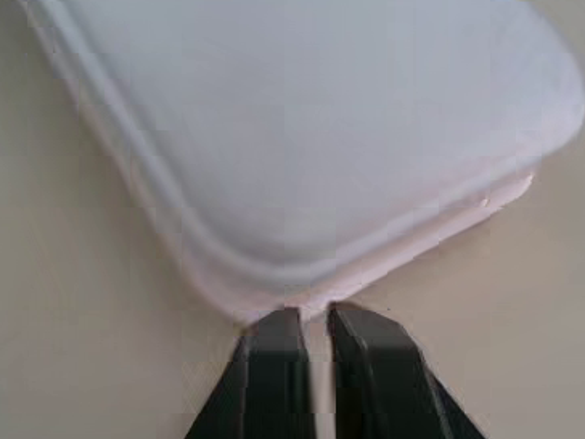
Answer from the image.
Q1. Estimate how far from the lens point [299, 166] is. I need it in cm. Digits only.
A1. 11

Q2. Quick one: depth of point [372, 145], in cm? Digits only.
A2. 11

Q3. Need depth of point [79, 68] from the camera. I need it in cm. Digits only.
A3. 12

Q4. Give me the range from the camera to point [272, 168]. I need it in cm. Digits only.
A4. 11

Q5. How much distance separates the camera from point [410, 71], in cm? Digits only.
A5. 12

Q6. Point [214, 71] is how far from the camera, in cm? Digits only.
A6. 11

Q7. Report the depth value at point [325, 4]. I need it in cm. Digits only.
A7. 13

